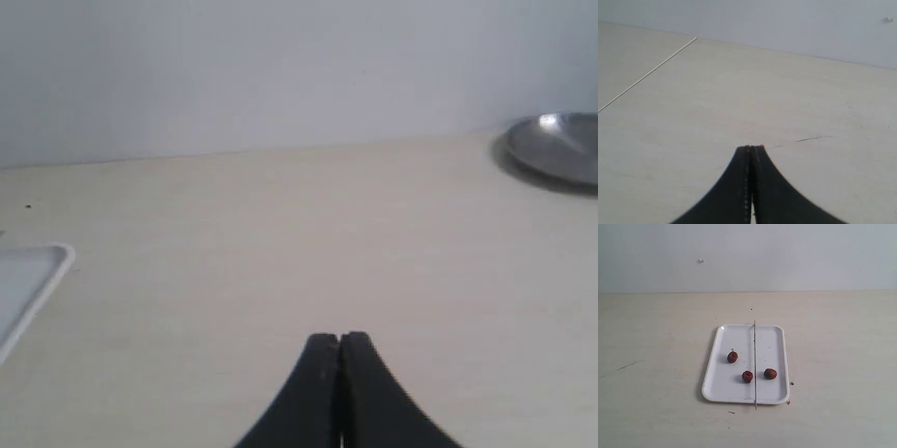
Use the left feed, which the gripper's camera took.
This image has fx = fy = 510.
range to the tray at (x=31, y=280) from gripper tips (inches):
16.5
